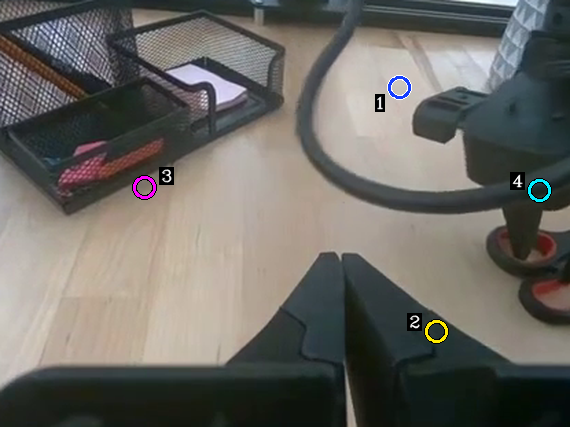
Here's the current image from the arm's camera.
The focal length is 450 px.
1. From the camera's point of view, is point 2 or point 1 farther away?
point 1
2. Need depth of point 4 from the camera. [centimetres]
17.6 centimeters
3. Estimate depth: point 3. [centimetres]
30.7 centimeters
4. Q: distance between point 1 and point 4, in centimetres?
29.8 centimeters
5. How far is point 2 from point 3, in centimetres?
27.1 centimeters
